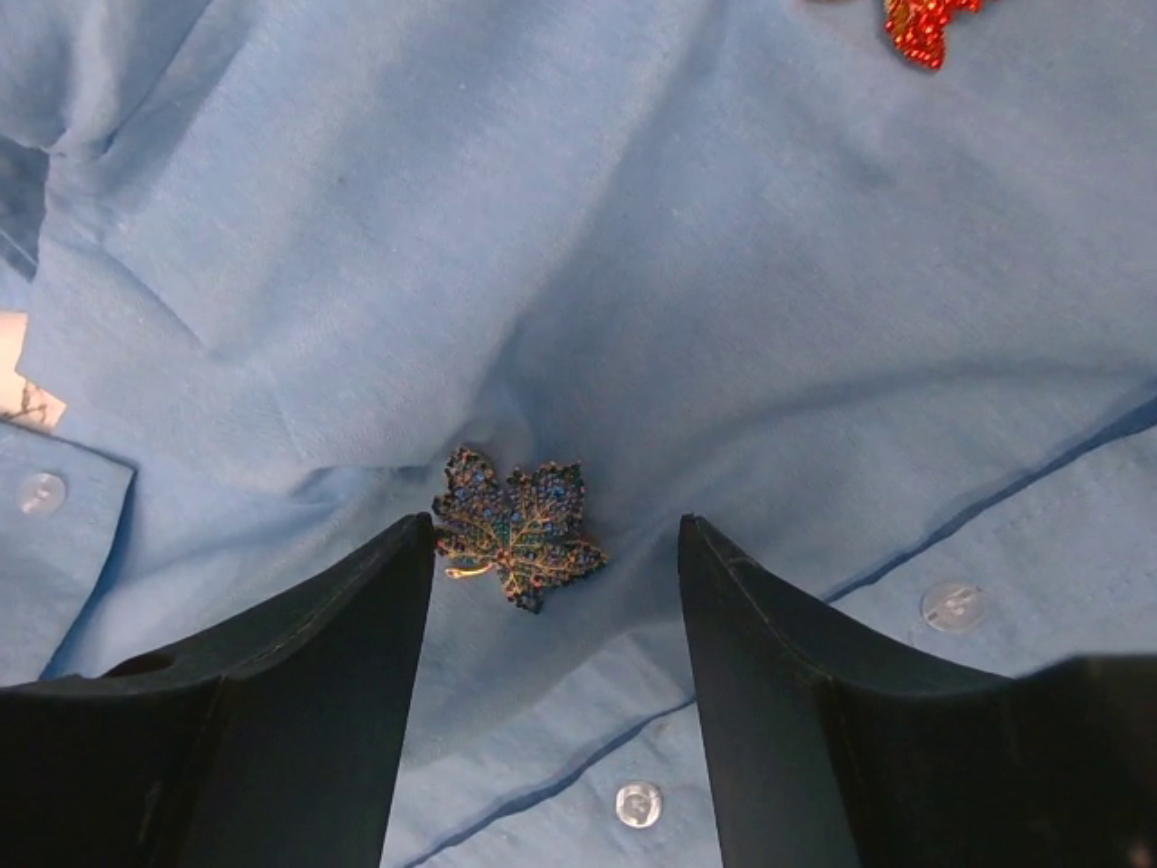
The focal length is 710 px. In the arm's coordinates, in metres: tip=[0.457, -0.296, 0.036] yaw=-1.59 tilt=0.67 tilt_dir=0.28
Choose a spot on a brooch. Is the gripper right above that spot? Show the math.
Brooch: pixel (519, 532)
Spot straight below the gripper: (558, 524)
Error right in the picture ≈ -0.009 m
Error up in the picture ≈ -0.002 m
Picture right, in the arm's axes = (cos(yaw), sin(yaw)) = (cos(-1.59), sin(-1.59)) = (-0.019, -1.000)
Picture up, in the arm's axes = (-sin(yaw), cos(yaw)) = (1.000, -0.019)
Move = error right * picture right + error up * picture up = -0.009 * (-0.019, -1.000) + (-0.002) * (1.000, -0.019) = (-0.002, 0.009) m
Goal = tip + move = (0.457, -0.296) + (-0.002, 0.009) = (0.455, -0.287) m
Length of the move = sqrt((-0.002)^2 + 0.009^2) = 0.009 m
Lined up (within 0.02 m)? 0.009 < 0.02, so yes
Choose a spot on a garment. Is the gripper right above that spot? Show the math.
Garment: pixel (818, 290)
Spot straight below the gripper: (558, 524)
Error right in the picture ≈ 0.050 m
Error up in the picture ≈ 0.050 m
Picture right, in the arm's axes = (cos(yaw), sin(yaw)) = (cos(-1.59), sin(-1.59)) = (-0.019, -1.000)
Picture up, in the arm's axes = (-sin(yaw), cos(yaw)) = (1.000, -0.019)
Move = error right * picture right + error up * picture up = 0.050 * (-0.019, -1.000) + 0.050 * (1.000, -0.019) = (0.049, -0.051) m
Goal = tip + move = (0.457, -0.296) + (0.049, -0.051) = (0.506, -0.347) m
Length of the move = sqrt(0.049^2 + (-0.051)^2) = 0.071 m
Lined up (within 0.02 m)? 0.071 >= 0.02, so no
